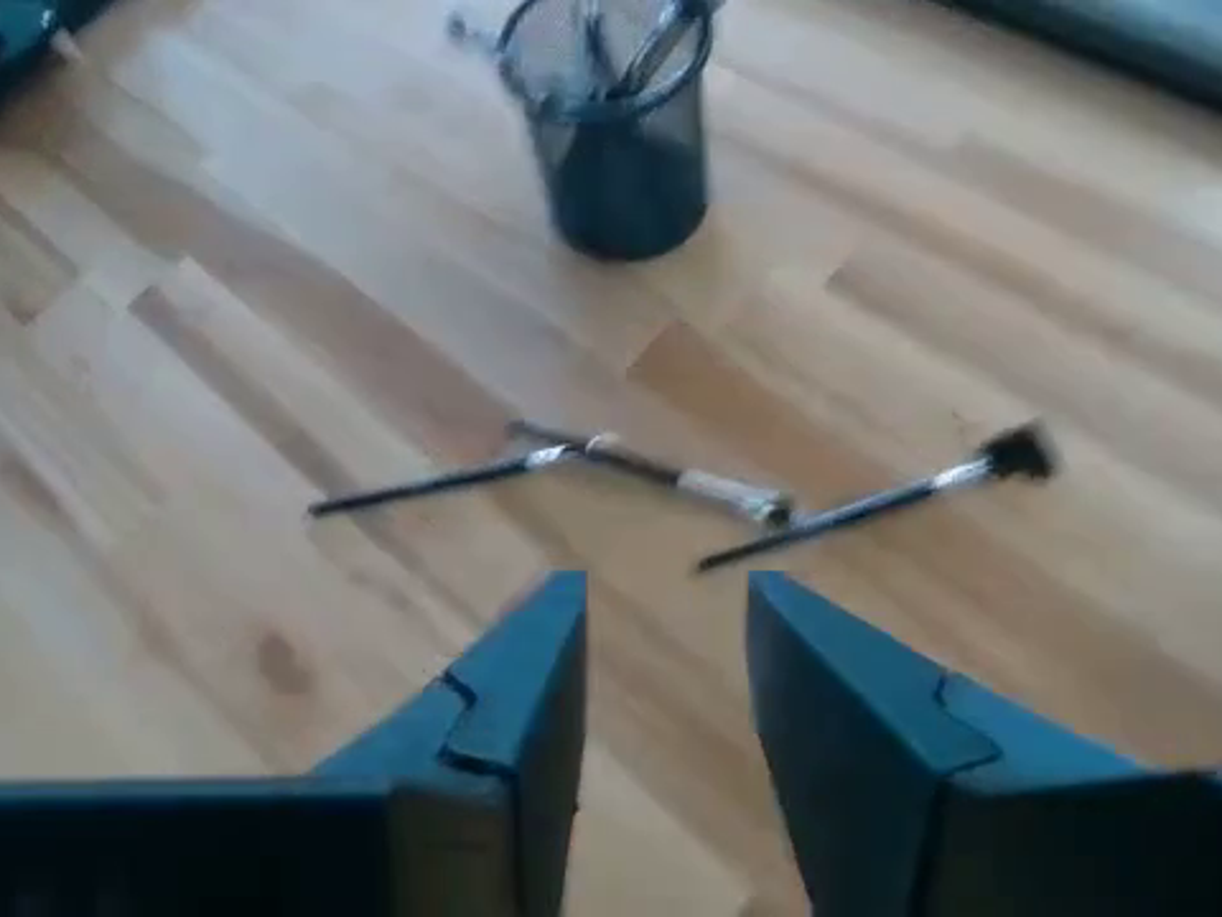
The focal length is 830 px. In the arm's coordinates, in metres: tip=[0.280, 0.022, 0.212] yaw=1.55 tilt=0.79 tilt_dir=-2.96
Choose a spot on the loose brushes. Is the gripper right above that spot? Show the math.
Loose brushes: pixel (726, 492)
Going straight down, the gripper lands at: (751, 747)
Error right in the picture ≈ -0.002 m
Error up in the picture ≈ 0.102 m
Picture right, in the arm's axes = (cos(yaw), sin(yaw)) = (cos(1.55), sin(1.55)) = (0.021, 1.000)
Picture up, in the arm's axes = (-sin(yaw), cos(yaw)) = (-1.000, 0.021)
Move = error right × picture right + error up × picture up = -0.002 × (0.021, 1.000) + 0.102 × (-1.000, 0.021) = (-0.102, 0.000) m
Goal = tip + move = (0.280, 0.022) + (-0.102, 0.000) = (0.178, 0.022) m
Distance to move = √((-0.102)² + 0.000²) = 0.102 m
Lined up (within 0.02 m)? 0.102 ≥ 0.02, so no
